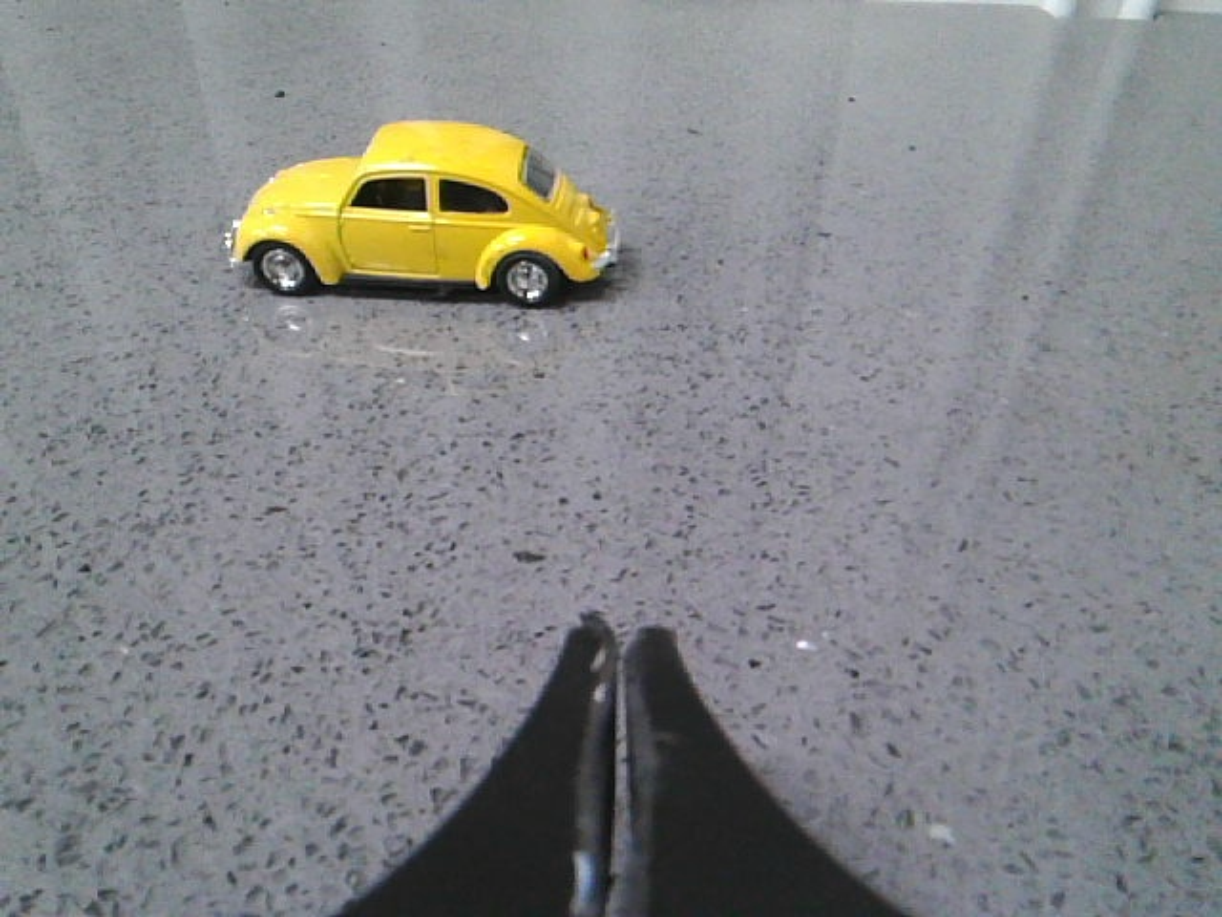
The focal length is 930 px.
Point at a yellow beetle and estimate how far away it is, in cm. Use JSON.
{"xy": [447, 201], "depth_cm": 25.6}
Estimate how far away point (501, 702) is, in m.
0.162
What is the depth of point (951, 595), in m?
0.186
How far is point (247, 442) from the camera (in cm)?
21.8
